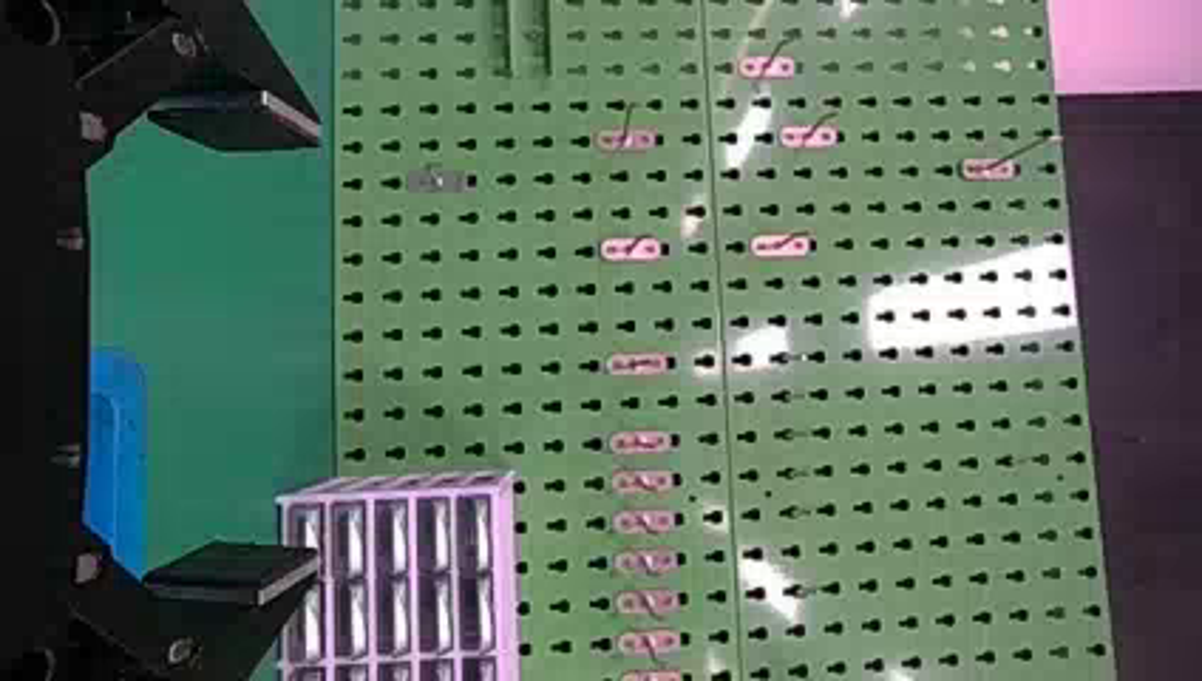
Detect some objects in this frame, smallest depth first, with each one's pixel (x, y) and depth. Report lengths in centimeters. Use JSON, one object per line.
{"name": "blue plastic object", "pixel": [117, 478], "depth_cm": 26.7}
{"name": "purple plastic rack", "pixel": [418, 574], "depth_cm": 61.5}
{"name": "pink pegboard hook", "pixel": [639, 642], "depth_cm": 76.9}
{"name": "pink pegboard hook", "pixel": [630, 602], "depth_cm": 77.6}
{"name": "pink pegboard hook", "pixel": [656, 560], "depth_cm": 77.9}
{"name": "pink pegboard hook", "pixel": [627, 520], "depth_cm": 78.2}
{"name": "pink pegboard hook", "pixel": [625, 480], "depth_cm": 78.6}
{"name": "pink pegboard hook", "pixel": [625, 441], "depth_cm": 79.1}
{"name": "pink pegboard hook", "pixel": [644, 361], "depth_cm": 80.1}
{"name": "green pegboard", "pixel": [772, 387], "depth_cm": 80.6}
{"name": "pink pegboard hook", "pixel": [636, 248], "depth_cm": 80.9}
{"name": "pink pegboard hook", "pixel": [775, 245], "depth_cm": 82.1}
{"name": "pink pegboard hook", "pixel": [610, 140], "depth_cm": 82.5}
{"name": "pink pegboard hook", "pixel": [798, 137], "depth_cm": 83.5}
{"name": "pink pegboard hook", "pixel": [749, 66], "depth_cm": 84.2}
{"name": "pink pegboard hook", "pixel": [970, 168], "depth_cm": 84.3}

